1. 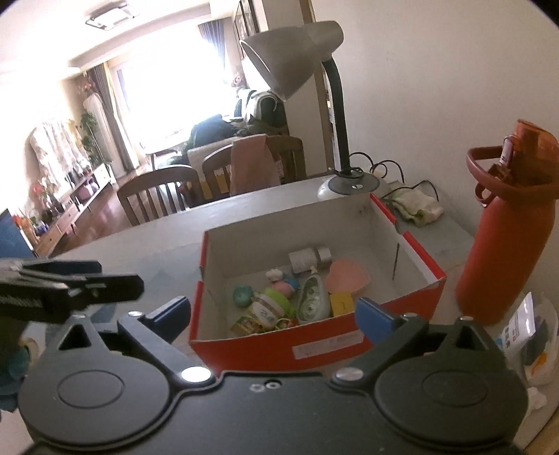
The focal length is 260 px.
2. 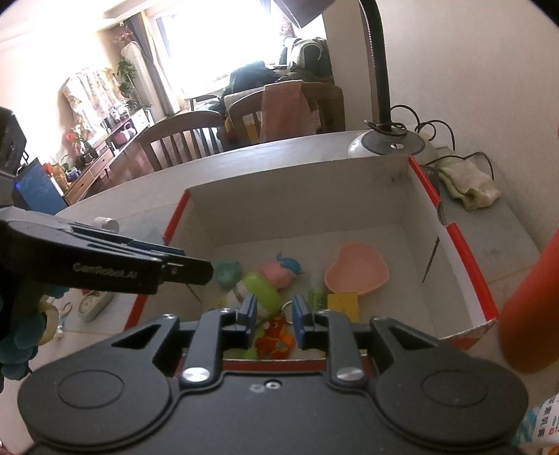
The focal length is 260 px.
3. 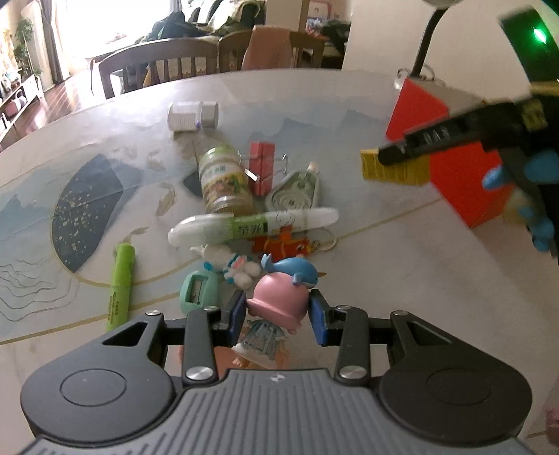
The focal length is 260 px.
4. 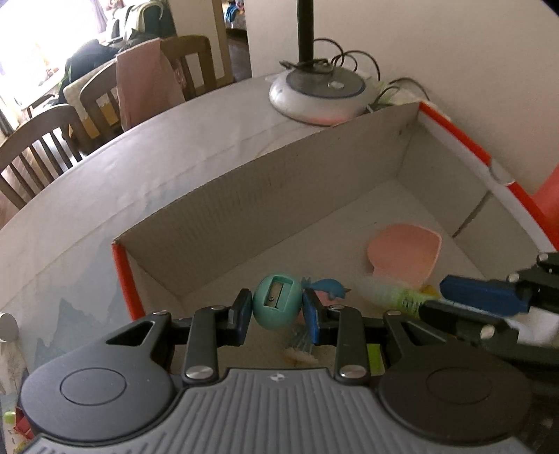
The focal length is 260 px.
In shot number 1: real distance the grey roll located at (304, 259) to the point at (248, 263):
10 cm
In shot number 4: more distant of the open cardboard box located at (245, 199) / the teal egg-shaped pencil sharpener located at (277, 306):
the open cardboard box
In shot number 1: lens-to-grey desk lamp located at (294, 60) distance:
33 cm
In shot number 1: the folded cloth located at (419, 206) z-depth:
50 cm
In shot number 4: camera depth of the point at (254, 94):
39 cm
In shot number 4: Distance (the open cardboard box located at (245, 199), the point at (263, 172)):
2 cm
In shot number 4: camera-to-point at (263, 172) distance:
17 cm
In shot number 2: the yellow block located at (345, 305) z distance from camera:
23 cm
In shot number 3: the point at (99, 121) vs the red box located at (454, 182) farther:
the point at (99, 121)
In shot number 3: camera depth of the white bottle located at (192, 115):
31 cm
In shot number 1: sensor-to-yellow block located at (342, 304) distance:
33 cm
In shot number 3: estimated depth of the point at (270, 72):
50 cm
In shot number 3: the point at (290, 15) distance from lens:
151 cm
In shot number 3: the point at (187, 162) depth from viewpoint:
29 cm
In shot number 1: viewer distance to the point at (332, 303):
33 cm
